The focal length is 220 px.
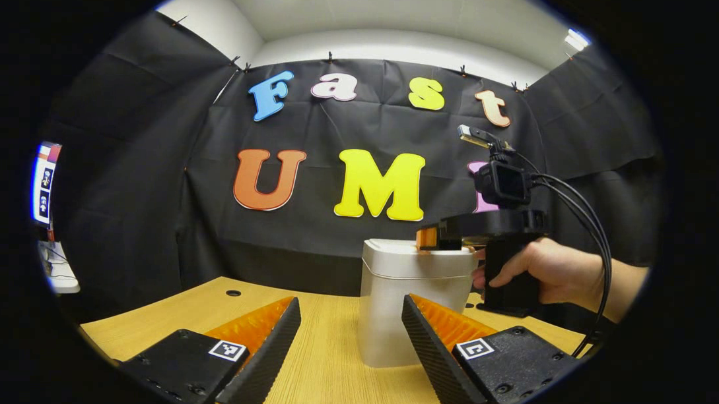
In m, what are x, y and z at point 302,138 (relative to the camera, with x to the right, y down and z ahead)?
(-0.233, -0.301, 0.808)

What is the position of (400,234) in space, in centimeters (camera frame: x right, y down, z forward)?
(14.8, 13.4, 74.2)

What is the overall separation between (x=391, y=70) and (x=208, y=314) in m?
1.32

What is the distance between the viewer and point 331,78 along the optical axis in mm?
865

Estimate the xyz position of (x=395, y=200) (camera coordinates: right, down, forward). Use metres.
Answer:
(0.132, -0.006, 0.758)

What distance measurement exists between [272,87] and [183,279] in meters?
1.11

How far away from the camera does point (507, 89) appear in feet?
2.86

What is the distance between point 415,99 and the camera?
854 mm

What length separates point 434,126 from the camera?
32.77 inches

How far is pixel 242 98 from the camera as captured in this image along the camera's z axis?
2.678 ft

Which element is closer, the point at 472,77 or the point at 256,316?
the point at 256,316

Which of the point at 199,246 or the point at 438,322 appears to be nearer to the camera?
the point at 438,322

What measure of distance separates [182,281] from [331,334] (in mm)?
720

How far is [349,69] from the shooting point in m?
0.88

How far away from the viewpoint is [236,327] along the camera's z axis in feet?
0.27

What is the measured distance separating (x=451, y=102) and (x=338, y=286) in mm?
1061

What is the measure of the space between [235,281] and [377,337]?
60.8 centimetres

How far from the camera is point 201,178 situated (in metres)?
0.69

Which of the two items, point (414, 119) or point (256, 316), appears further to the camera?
point (414, 119)

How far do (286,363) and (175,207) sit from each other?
30.36 inches

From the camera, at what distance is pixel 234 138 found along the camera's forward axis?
30.54 inches

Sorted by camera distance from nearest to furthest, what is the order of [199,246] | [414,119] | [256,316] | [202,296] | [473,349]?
[473,349] < [256,316] < [202,296] < [199,246] < [414,119]

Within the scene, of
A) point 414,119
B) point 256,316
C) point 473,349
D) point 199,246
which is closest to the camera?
point 473,349
